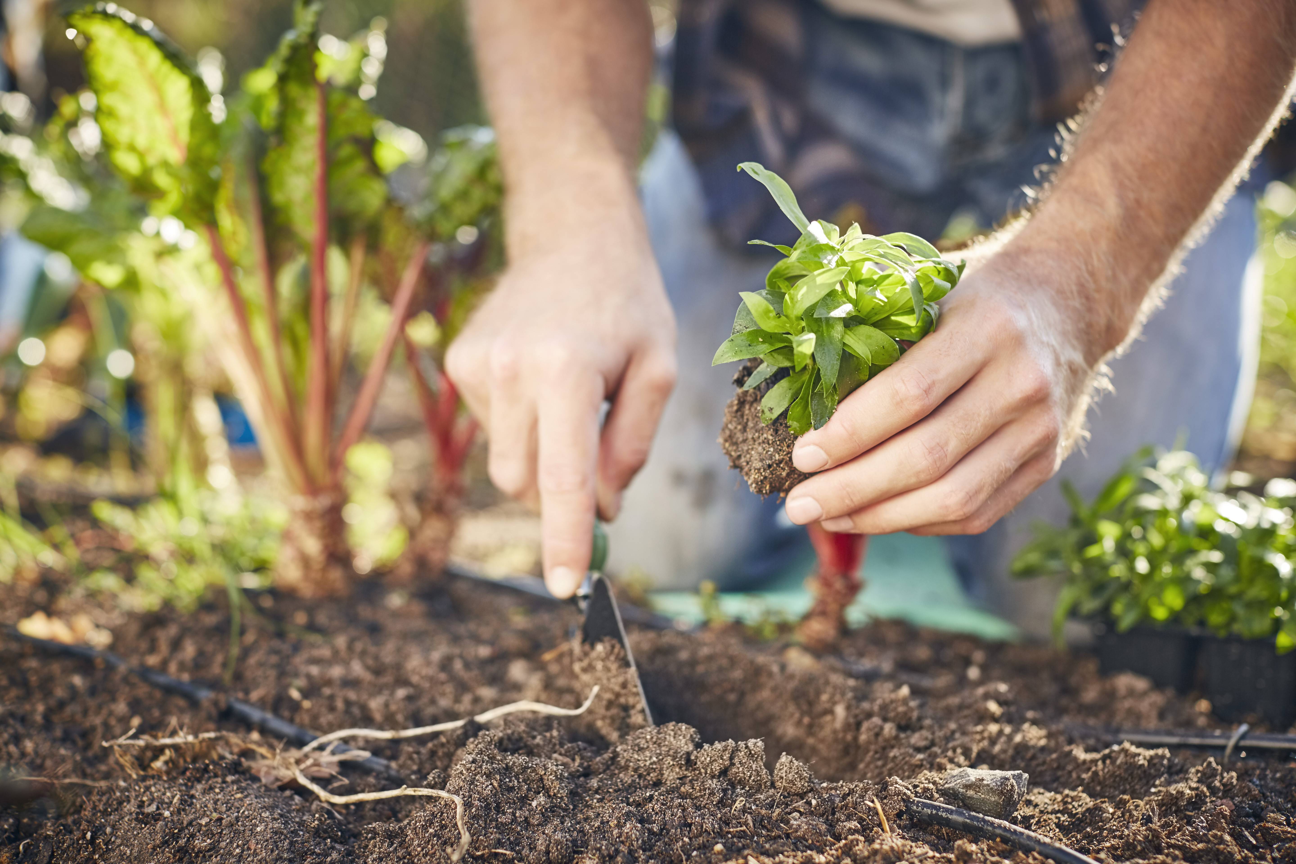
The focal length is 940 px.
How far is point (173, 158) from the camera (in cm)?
58.8
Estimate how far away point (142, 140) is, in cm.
58.2
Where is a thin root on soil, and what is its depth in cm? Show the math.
Pixel: (458, 723)
Opposite edges: (302, 749), (592, 700)
Size in pixels = √((592 − 302)² + (749 − 700)²) = 294 px
True size ≈ 14.8 cm
Depth = focal length × true size / size in pixels = 940 × 14.8 / 294 = 47.3 cm
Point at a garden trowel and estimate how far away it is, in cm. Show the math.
Pixel: (605, 613)
Opposite edges: (595, 522), (649, 724)
Size in pixels = √((649 − 595)² + (724 − 522)²) = 209 px
True size ≈ 11.4 cm
Depth = focal length × true size / size in pixels = 940 × 11.4 / 209 = 51.3 cm
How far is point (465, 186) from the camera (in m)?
0.647
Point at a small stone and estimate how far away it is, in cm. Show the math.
Pixel: (986, 790)
Opposite edges: (941, 785), (1025, 793)
Size in pixels = √((1025 − 941)² + (793 − 785)²) = 84 px
True size ≈ 3.6 cm
Depth = focal length × true size / size in pixels = 940 × 3.6 / 84 = 40.3 cm
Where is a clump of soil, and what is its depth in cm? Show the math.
Pixel: (758, 438)
Opposite edges: (739, 369), (774, 494)
Size in pixels = √((774 − 739)² + (494 − 369)²) = 130 px
True size ≈ 6.1 cm
Depth = focal length × true size / size in pixels = 940 × 6.1 / 130 = 44.1 cm
